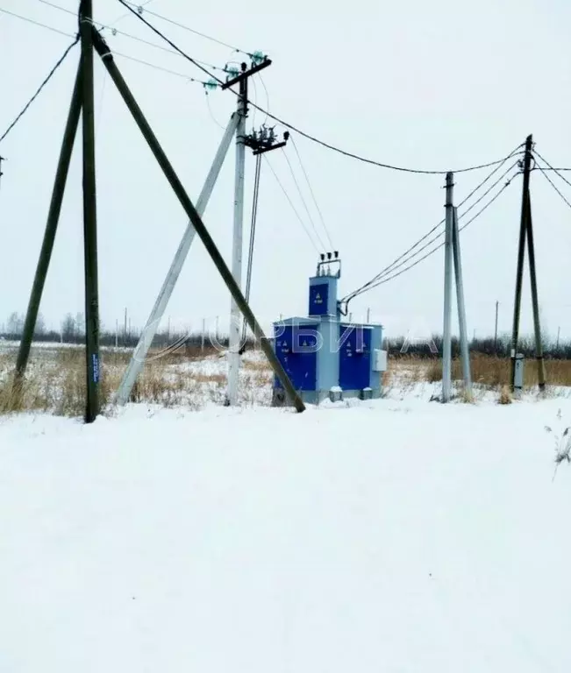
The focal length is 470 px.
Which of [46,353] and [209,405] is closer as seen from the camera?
[209,405]

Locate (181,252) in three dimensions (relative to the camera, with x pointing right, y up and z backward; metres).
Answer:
(-1.69, 1.36, -7.57)

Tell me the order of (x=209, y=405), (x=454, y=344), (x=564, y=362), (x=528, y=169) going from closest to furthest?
1. (x=209, y=405)
2. (x=528, y=169)
3. (x=564, y=362)
4. (x=454, y=344)

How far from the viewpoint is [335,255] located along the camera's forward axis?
10.6m

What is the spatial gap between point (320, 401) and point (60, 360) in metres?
5.49

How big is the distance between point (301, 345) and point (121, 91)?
225 inches

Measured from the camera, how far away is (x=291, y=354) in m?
10.1

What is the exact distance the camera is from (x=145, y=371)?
9984 mm

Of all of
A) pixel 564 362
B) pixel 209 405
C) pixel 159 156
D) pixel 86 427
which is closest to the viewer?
pixel 86 427

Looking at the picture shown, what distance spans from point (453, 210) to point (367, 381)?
451cm

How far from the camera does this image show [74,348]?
1284cm

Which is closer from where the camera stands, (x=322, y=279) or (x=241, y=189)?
(x=241, y=189)

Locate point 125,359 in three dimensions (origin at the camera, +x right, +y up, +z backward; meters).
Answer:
(-4.74, -0.69, -13.86)

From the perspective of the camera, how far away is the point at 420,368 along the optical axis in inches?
785

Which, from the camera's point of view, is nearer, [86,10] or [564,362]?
[86,10]

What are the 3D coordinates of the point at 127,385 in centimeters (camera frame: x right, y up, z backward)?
(-242, -74, -714)

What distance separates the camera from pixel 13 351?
12.1m

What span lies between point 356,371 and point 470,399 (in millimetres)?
2685

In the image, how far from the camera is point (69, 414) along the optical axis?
20.4 feet

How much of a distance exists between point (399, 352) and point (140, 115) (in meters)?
25.3

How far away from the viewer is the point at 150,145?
6.54 meters

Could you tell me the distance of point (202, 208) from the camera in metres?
7.70

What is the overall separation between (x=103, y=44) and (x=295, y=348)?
6244 mm
